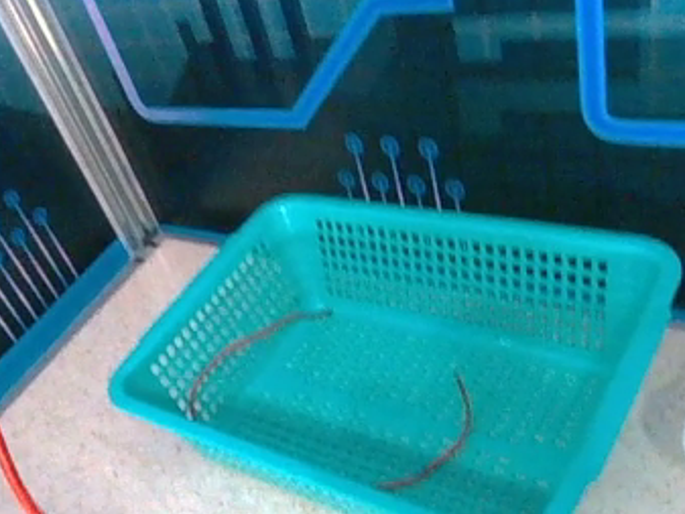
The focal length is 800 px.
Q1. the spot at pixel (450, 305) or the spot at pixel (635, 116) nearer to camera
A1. The spot at pixel (635, 116).

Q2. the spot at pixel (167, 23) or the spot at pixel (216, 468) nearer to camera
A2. The spot at pixel (216, 468).

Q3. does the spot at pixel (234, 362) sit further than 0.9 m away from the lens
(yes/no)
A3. No.

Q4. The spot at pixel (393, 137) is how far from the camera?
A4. Approx. 0.707 m.

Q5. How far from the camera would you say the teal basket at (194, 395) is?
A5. Approx. 0.649 m.

